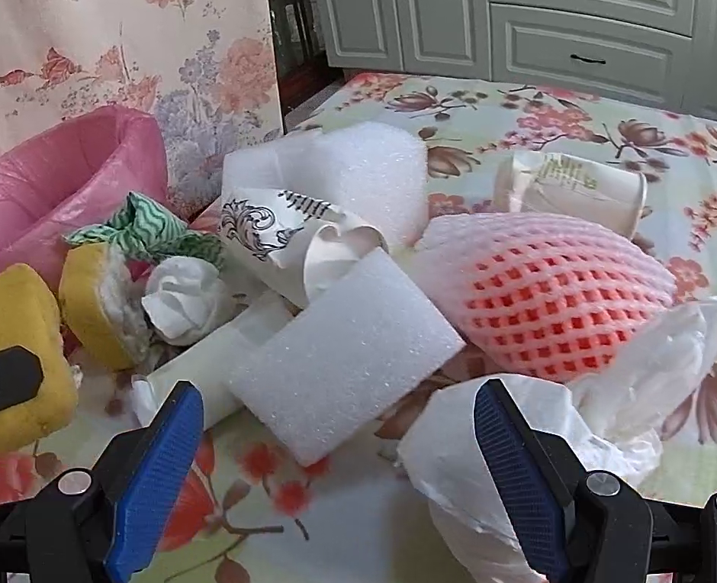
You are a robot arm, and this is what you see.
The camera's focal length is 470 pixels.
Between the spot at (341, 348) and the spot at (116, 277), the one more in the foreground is the spot at (341, 348).
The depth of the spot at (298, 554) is 17.2 cm.
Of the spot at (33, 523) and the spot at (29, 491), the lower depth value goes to the spot at (33, 523).
